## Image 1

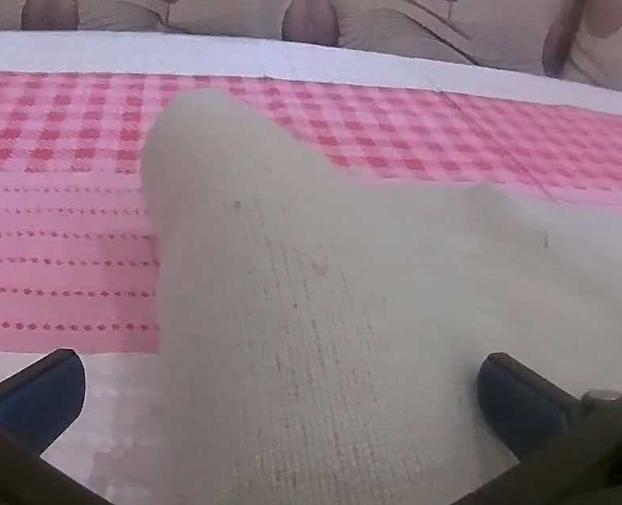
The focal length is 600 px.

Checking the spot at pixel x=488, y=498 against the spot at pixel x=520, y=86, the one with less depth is the spot at pixel x=488, y=498.
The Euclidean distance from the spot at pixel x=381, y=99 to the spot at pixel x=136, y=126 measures 0.205 metres.
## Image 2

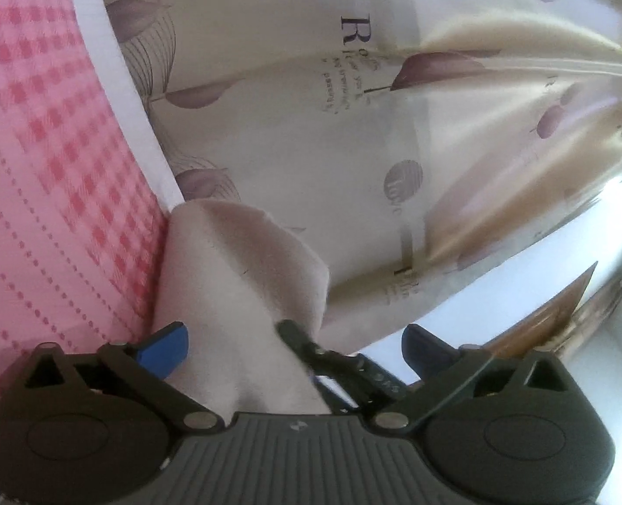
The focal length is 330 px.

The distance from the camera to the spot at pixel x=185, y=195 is 0.417 metres.
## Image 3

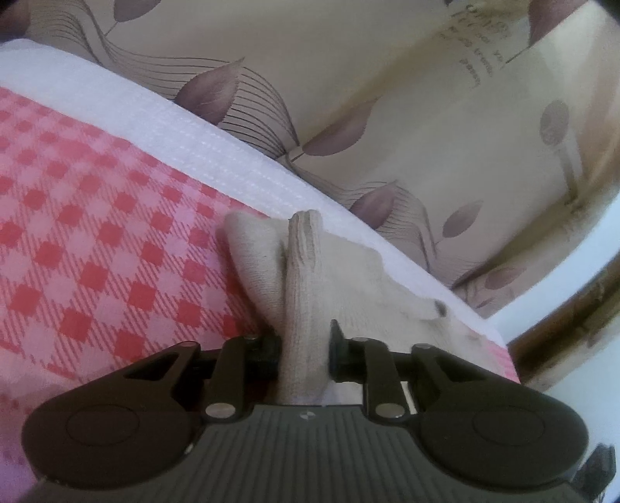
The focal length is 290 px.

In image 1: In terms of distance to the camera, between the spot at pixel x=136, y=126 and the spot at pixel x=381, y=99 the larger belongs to the spot at pixel x=381, y=99.
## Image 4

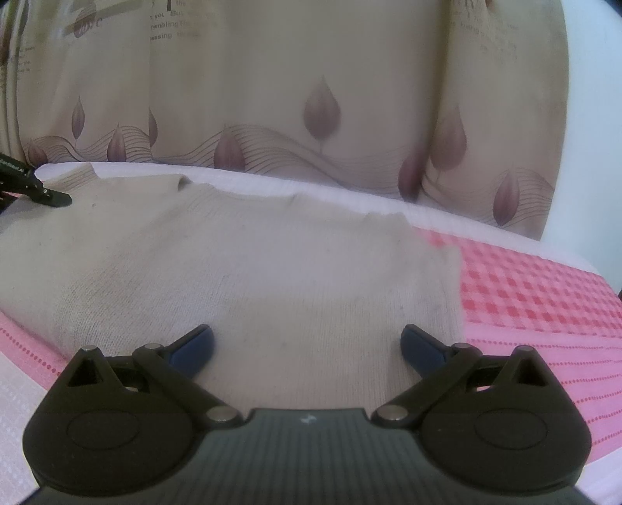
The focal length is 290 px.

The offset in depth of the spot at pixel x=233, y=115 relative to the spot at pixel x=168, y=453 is 0.335 metres.
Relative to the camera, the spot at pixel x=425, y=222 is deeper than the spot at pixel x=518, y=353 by 0.267 metres.
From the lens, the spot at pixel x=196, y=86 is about 0.349 metres away.
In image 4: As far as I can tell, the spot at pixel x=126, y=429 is 0.044 metres from the camera.
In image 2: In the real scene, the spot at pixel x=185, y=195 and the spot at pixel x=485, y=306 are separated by 0.807 metres, point to point.
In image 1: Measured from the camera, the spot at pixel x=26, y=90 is 0.369 metres away.
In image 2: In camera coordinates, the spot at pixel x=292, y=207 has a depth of 0.491 metres.
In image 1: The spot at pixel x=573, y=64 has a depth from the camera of 0.605 metres.
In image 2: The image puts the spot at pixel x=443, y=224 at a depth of 0.608 metres.
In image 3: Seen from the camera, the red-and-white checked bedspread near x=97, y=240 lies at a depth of 0.103 metres.
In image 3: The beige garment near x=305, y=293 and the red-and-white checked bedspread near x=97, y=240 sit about 0.097 metres from each other.
